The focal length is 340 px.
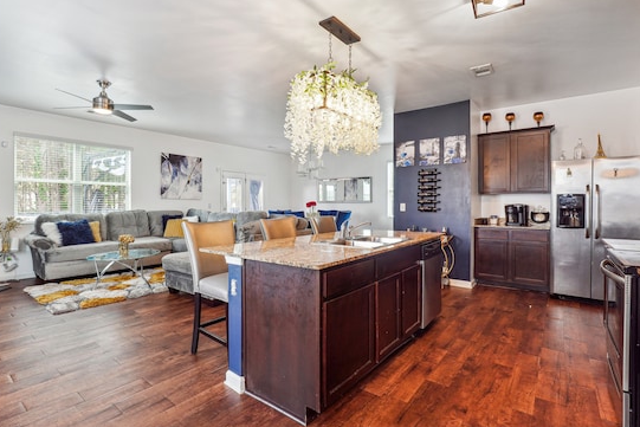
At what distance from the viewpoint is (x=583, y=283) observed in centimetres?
415

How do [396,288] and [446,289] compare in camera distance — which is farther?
[446,289]

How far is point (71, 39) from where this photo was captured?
2.83m

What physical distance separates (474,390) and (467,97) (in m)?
3.75

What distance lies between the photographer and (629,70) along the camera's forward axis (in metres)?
3.76

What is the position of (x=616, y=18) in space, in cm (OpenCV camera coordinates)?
(230, -152, 271)

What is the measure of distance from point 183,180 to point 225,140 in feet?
4.31

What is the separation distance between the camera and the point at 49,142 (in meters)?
5.31

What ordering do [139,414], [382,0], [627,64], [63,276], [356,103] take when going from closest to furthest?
1. [139,414]
2. [382,0]
3. [356,103]
4. [627,64]
5. [63,276]

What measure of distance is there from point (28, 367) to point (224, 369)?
1.38 meters

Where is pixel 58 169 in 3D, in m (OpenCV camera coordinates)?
(-4.39, -0.74, 5.42)

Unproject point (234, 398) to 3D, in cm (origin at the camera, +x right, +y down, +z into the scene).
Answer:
(-52, 112, 202)

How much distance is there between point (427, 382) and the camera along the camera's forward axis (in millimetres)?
2253

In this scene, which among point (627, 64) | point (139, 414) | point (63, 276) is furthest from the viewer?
point (63, 276)

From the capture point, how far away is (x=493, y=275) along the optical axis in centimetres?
478

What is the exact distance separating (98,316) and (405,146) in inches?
181

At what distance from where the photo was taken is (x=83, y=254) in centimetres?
484

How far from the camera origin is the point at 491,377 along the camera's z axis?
7.65 feet

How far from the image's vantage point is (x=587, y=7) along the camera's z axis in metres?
2.55

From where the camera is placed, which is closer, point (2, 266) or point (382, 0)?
point (382, 0)

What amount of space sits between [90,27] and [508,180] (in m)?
5.11

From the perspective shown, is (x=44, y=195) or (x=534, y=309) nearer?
(x=534, y=309)

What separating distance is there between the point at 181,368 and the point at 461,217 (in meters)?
3.99
